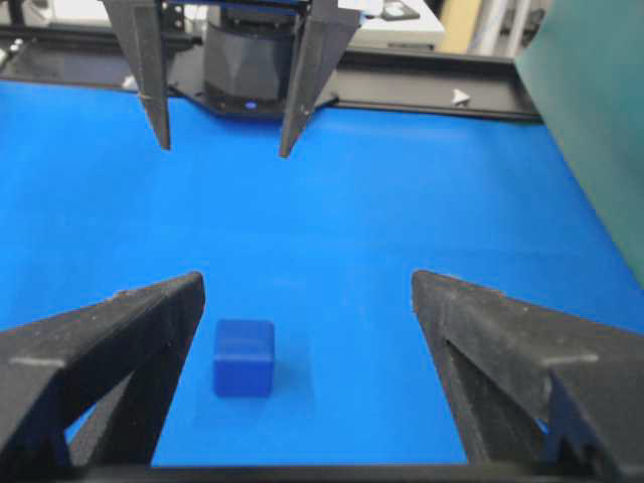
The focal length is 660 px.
Judging by eye, the blue block is forty-two centimetres from the camera.
Width-wise, the blue block comes in at four centimetres.
